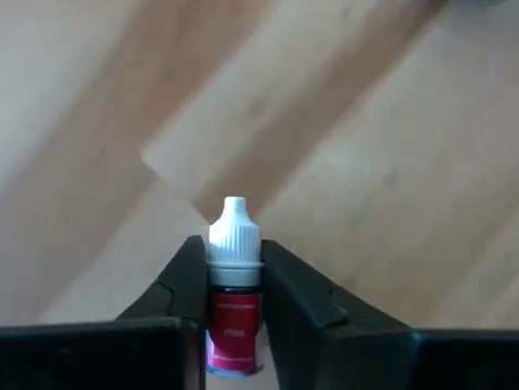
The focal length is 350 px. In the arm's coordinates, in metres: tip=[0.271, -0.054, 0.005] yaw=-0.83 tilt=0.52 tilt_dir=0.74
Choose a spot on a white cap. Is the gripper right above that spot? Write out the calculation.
White cap: at (234, 230)
Where the gripper would land: (244, 260)
Offset right in the image ≈ -0.004 m
Offset up in the image ≈ 0.008 m
Image right, in the arm's axes = (cos(yaw), sin(yaw)) = (cos(-0.83), sin(-0.83)) = (0.675, -0.738)
Image up, in the arm's axes = (-sin(yaw), cos(yaw)) = (0.738, 0.675)
Move = offset right × image right + offset up × image up = -0.004 × (0.675, -0.738) + 0.008 × (0.738, 0.675) = (0.003, 0.008) m
Goal = tip + move = (0.271, -0.054) + (0.003, 0.008) = (0.274, -0.046) m
Length of the move = √(0.003² + 0.008²) = 0.009 m
Lined up (within 0.02 m)? 0.009 < 0.02, so yes
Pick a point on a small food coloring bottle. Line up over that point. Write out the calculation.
Small food coloring bottle: at (234, 285)
Where the gripper would land: (244, 260)
Offset right in the image ≈ -0.005 m
Offset up in the image ≈ -0.007 m
Image right, in the arm's axes = (cos(yaw), sin(yaw)) = (cos(-0.83), sin(-0.83)) = (0.675, -0.738)
Image up, in the arm's axes = (-sin(yaw), cos(yaw)) = (0.738, 0.675)
Move = offset right × image right + offset up × image up = -0.005 × (0.675, -0.738) + (-0.007) × (0.738, 0.675) = (-0.009, -0.001) m
Goal = tip + move = (0.271, -0.054) + (-0.009, -0.001) = (0.262, -0.055) m
Length of the move = √((-0.009)² + (-0.001)²) = 0.009 m
Lined up already (within 0.02 m)? 0.009 < 0.02, so yes
